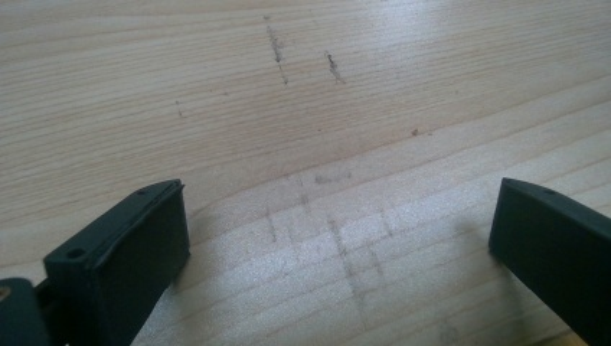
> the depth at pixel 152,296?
It's 7.1 cm away.
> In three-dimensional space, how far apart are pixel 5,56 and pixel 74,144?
Roughly 6.2 cm.
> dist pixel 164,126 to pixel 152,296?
I get 6.8 cm.
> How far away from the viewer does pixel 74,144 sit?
Close to 11.5 cm.
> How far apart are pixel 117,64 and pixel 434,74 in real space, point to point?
Estimated: 13.4 cm.
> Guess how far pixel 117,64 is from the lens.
That's 13.2 cm.
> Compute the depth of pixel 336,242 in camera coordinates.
Roughly 9.9 cm from the viewpoint.
